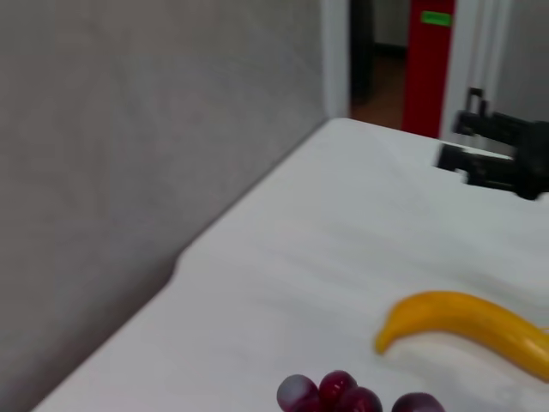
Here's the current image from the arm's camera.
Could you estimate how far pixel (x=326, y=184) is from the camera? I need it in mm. Pixel (x=326, y=184) sits about 799 mm away.
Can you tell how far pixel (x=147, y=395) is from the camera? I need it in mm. About 557 mm.
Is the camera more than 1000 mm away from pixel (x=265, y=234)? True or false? False
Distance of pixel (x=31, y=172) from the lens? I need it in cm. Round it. Its depth is about 50 cm.
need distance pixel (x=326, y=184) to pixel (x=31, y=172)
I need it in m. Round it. approx 0.43 m
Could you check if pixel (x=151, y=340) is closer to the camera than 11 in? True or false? False
